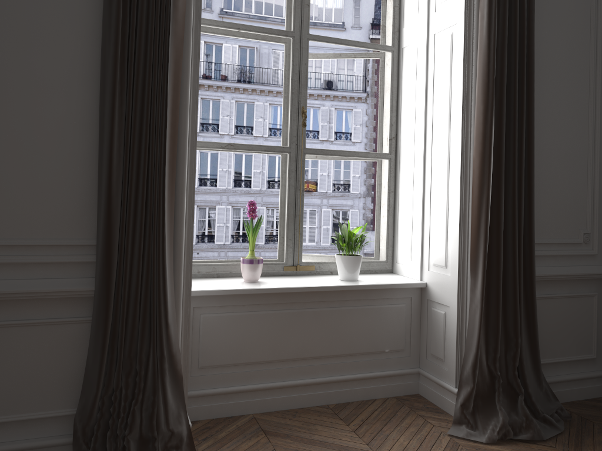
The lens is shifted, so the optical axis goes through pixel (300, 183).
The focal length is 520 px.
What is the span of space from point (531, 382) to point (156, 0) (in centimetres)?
277

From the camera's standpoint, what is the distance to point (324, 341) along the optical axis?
301 centimetres

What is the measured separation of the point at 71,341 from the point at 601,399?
3071 millimetres

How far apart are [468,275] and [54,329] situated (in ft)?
6.88

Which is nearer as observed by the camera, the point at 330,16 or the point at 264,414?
the point at 264,414

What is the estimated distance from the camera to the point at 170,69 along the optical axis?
89.2 inches

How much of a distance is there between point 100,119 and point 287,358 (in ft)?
5.39

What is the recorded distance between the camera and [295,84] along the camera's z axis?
329 cm

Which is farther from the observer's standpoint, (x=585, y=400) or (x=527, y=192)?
(x=585, y=400)

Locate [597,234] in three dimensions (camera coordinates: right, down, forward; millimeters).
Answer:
(1863, 319, 3270)

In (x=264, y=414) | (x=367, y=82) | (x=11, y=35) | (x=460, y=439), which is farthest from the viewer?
(x=367, y=82)

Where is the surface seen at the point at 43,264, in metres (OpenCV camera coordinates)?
(-1.08, 0.34, 2.19)

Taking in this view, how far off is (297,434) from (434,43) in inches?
93.2

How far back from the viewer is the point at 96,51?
2.27 m

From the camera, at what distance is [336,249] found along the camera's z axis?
20.9 feet

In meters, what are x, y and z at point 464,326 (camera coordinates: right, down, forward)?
(0.91, 0.80, 2.90)

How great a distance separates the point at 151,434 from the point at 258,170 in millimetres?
4205

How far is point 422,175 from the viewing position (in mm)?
3251

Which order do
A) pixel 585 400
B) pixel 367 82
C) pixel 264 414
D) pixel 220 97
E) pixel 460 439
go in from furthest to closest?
pixel 367 82 → pixel 220 97 → pixel 585 400 → pixel 264 414 → pixel 460 439

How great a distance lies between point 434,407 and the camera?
9.86ft

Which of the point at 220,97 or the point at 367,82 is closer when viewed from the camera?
the point at 220,97

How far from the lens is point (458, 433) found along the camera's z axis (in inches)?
104

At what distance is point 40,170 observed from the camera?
218 centimetres
